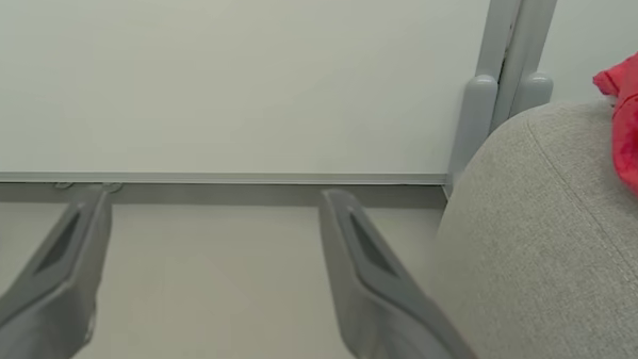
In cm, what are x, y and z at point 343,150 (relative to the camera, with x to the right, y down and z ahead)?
(3.6, -4.5, 83.5)

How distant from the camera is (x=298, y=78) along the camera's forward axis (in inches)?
30.02

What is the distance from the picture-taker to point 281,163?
2.758 feet

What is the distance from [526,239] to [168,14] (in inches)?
20.78

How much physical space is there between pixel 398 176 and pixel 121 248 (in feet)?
1.496

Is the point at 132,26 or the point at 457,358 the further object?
the point at 132,26

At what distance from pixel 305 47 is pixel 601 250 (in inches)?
19.07

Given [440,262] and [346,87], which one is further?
[346,87]

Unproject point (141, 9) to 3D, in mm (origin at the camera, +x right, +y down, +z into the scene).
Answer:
(-240, -236, 692)

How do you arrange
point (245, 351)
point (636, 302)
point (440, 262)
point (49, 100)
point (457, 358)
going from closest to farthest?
point (457, 358)
point (636, 302)
point (440, 262)
point (245, 351)
point (49, 100)

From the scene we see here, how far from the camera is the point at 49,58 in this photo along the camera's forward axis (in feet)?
2.360

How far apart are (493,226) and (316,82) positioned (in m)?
0.393

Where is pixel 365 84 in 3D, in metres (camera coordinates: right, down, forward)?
(0.063, -0.134, 0.775)

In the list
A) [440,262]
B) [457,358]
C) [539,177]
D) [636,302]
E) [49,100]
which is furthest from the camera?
[49,100]

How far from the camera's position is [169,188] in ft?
3.102

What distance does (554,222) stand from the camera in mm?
389

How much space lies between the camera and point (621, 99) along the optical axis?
1.198 feet

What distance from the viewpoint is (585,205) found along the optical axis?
38.0 centimetres

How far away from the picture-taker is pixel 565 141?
0.438 metres

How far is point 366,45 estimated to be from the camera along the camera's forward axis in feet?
2.435

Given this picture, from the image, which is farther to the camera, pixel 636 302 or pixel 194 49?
pixel 194 49

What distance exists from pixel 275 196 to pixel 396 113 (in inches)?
10.09

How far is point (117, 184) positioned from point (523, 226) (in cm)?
66.4
